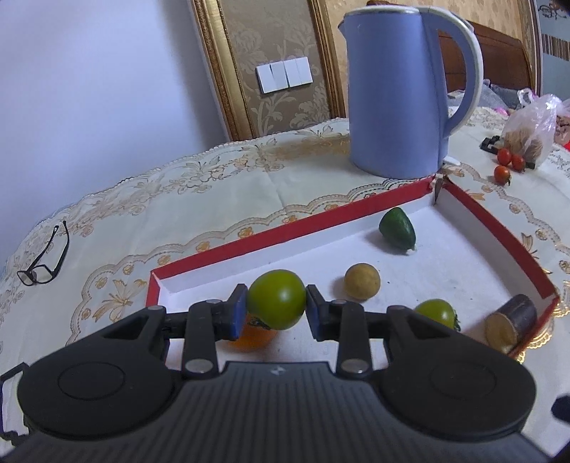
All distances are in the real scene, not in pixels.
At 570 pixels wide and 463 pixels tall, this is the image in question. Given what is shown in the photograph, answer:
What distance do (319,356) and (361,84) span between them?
1.028 feet

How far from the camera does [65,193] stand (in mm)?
722

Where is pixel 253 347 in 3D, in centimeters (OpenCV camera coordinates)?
(-1.8, 9.1, 18.1)

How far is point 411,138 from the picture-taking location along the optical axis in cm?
29.8

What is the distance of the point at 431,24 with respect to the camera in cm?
21.0

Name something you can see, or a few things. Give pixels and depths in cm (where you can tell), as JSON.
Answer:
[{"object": "dark cut cylinder", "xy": [511, 324]}, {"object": "small yellow-brown fruit", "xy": [362, 280], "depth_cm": 19.3}, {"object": "red tray", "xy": [285, 228], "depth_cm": 24.7}, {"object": "plastic bag", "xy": [531, 132]}, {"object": "orange", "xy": [251, 337], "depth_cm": 17.5}, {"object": "green tomato", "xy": [277, 298], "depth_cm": 13.0}]

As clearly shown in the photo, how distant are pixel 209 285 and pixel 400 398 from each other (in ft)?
0.743

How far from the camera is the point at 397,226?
22.4 cm

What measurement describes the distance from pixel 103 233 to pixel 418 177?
50.0 centimetres

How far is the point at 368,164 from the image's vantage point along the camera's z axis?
35.6 centimetres

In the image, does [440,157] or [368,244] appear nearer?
[368,244]

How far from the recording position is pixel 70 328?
23.0 cm

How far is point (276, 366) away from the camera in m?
0.062

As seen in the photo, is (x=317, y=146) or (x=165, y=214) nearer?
(x=165, y=214)

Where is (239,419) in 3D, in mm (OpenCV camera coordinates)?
(-8, 41, 44)

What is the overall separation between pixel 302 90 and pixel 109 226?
0.697 meters

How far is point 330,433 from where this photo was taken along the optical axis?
0.040 m

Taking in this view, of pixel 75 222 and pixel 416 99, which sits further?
pixel 75 222
